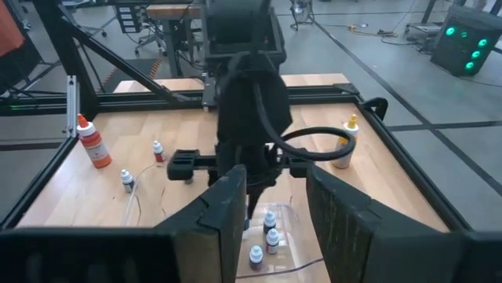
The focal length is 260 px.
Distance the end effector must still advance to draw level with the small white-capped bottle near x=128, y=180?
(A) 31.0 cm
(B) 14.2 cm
A
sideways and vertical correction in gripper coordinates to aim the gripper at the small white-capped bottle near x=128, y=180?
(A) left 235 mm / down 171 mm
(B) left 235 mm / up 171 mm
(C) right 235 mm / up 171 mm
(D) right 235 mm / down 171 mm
A
